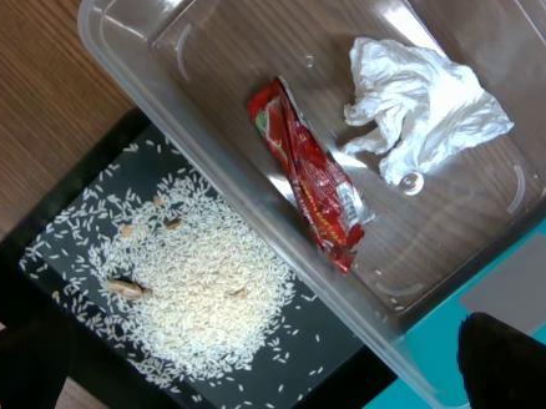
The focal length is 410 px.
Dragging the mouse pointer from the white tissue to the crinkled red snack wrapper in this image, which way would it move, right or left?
Left.

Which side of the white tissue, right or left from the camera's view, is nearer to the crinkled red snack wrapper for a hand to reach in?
Left.

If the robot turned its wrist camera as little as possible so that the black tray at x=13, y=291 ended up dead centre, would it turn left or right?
Left.

